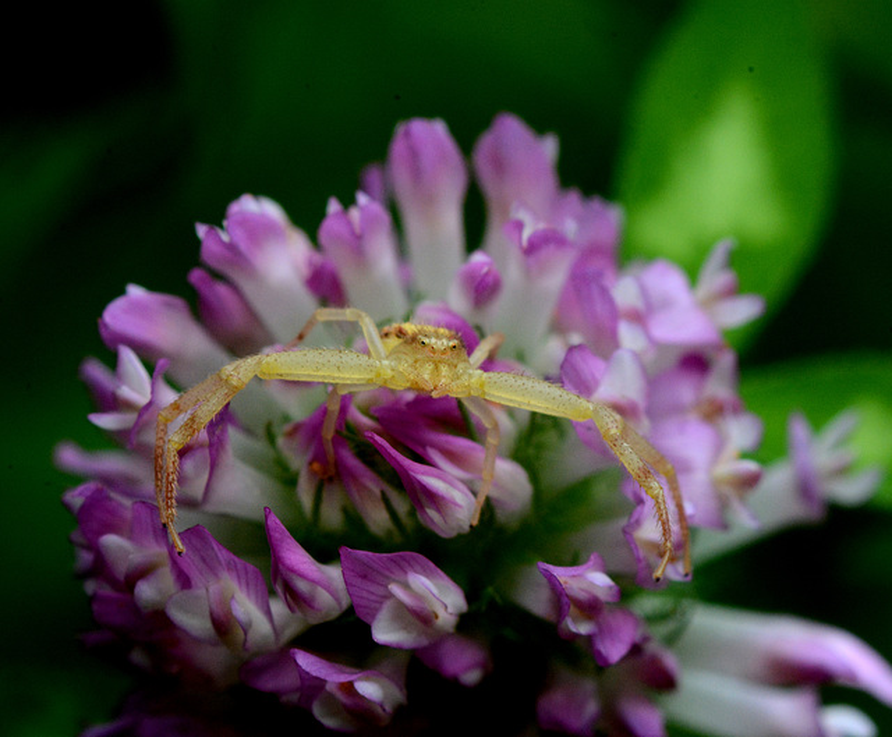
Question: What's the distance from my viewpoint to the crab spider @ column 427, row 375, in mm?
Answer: About 44 millimetres

